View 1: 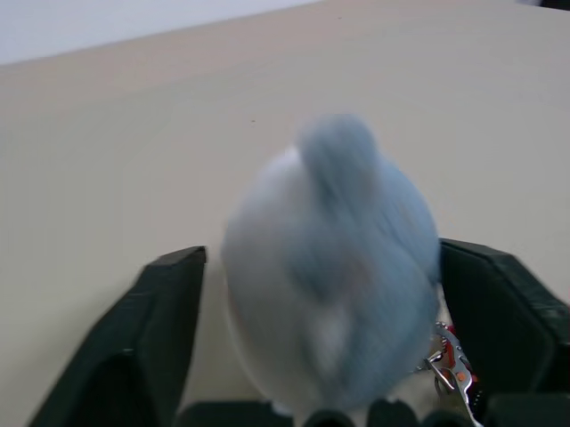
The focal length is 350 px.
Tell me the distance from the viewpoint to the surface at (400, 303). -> 81 millimetres.
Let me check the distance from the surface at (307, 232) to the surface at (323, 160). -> 17 millimetres.
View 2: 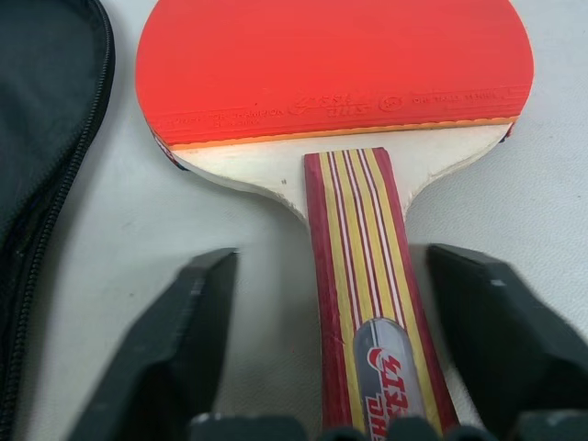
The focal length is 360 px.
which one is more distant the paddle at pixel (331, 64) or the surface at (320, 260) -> The paddle at pixel (331, 64).
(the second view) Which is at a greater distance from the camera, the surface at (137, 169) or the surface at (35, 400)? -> The surface at (137, 169).
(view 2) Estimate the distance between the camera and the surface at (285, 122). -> 115 millimetres.
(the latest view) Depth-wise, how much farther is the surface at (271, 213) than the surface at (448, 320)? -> 27 millimetres.
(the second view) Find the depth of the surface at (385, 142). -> 112 millimetres.
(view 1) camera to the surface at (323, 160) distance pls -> 80 millimetres.
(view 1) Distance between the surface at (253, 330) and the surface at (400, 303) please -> 36 millimetres.
